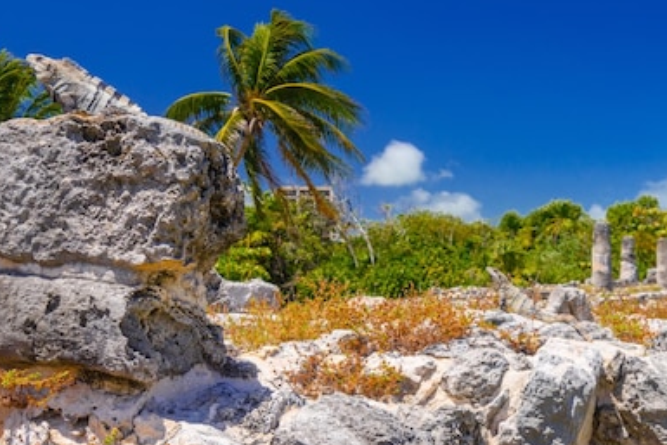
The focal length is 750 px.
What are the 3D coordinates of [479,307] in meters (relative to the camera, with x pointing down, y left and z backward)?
(0.68, -1.18, -6.09)

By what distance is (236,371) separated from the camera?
3.64m

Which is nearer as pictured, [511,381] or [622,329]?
[511,381]

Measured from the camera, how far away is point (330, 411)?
125 inches

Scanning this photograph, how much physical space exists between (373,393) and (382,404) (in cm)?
12

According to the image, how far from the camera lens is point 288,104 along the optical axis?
16511 millimetres

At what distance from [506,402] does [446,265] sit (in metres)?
14.2

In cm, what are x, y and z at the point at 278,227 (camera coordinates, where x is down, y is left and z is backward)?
(13, 149, -2011)

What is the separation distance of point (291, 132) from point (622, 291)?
13432 mm

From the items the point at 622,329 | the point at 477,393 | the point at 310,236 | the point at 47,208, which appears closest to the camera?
the point at 47,208

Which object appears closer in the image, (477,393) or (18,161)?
(18,161)

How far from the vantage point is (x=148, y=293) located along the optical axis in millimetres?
3143

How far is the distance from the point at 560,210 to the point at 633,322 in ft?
133

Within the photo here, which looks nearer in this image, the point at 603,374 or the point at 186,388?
the point at 186,388

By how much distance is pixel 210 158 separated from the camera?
3.35 meters

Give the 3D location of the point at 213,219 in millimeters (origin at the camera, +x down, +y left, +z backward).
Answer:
(-17, 547, -3423)

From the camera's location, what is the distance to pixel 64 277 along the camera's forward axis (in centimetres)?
313

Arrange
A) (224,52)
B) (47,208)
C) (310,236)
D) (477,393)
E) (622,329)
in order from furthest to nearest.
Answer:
(310,236) > (224,52) > (622,329) > (477,393) > (47,208)

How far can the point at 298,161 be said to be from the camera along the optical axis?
16.3 meters

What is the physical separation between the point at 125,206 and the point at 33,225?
0.39 m

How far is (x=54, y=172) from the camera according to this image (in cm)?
314

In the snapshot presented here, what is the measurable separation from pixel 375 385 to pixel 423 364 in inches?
16.1

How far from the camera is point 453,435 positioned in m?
3.53
